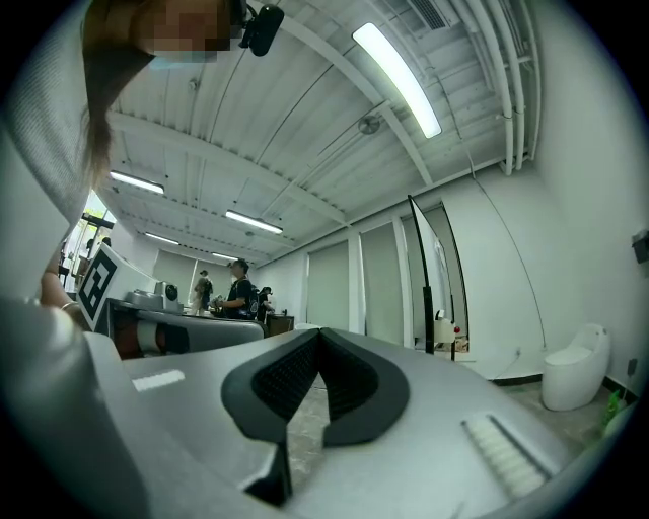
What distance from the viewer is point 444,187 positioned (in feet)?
5.999

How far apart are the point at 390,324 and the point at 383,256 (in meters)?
1.118

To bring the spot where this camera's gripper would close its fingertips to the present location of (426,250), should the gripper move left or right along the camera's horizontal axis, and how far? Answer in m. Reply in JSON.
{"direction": "right", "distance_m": 0.588}

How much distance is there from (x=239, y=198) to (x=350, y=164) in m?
1.985

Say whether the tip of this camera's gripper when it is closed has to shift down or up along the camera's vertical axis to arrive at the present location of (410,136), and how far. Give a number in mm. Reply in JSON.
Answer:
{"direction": "up", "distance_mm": 1435}

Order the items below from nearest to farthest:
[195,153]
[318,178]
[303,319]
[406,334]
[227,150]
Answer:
[195,153]
[227,150]
[406,334]
[318,178]
[303,319]

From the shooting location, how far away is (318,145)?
1.603 m

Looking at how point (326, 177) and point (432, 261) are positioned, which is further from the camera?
point (326, 177)

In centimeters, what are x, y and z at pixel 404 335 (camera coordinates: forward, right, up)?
(184.0, 114.7, -109.0)

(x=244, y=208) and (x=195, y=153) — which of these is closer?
(x=195, y=153)

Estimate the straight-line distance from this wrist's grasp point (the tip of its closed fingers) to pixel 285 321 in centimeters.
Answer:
387.0

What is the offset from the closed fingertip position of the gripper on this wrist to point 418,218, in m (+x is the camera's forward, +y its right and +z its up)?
(0.709, 0.588, 0.283)

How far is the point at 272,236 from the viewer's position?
153.26 inches

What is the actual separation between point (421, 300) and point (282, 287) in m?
3.827

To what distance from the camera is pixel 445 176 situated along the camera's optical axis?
165.3 cm

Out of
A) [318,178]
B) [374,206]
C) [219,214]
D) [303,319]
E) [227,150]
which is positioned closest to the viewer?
[227,150]

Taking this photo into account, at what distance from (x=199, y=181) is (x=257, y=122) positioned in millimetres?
1543

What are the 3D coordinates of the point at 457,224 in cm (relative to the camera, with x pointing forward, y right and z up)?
(162.9, 182.5, 43.0)

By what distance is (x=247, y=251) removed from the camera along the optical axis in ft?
16.007

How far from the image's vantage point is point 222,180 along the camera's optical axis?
81.34 inches

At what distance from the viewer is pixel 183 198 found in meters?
2.319

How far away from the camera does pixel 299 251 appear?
4.360 meters

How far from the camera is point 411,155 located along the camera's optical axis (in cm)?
143.7

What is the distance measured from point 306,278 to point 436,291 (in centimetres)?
342.6

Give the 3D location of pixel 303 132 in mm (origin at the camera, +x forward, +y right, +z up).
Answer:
(1435, -198, 1397)

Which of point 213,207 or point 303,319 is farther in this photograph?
point 303,319

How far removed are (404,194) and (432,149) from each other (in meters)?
0.783
